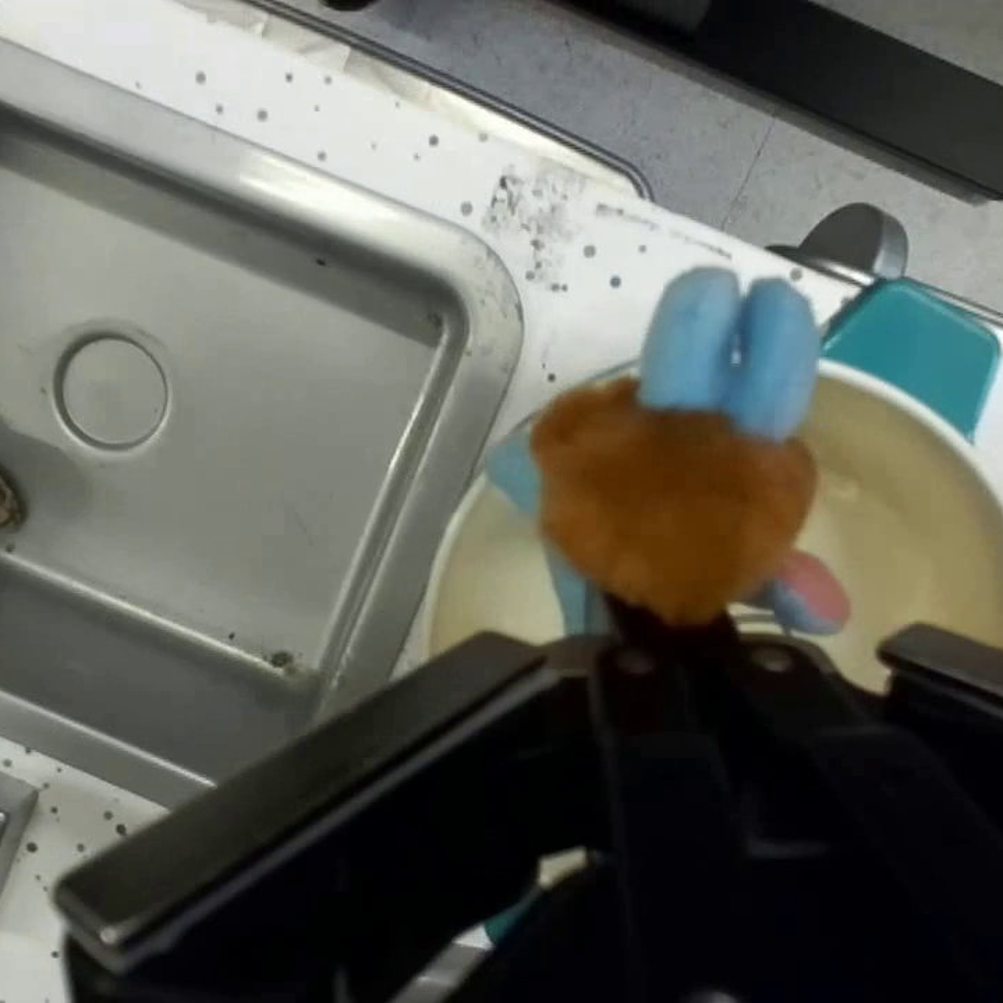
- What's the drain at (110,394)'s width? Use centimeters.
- 4.1 centimetres
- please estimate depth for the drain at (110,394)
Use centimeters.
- 35.6 centimetres
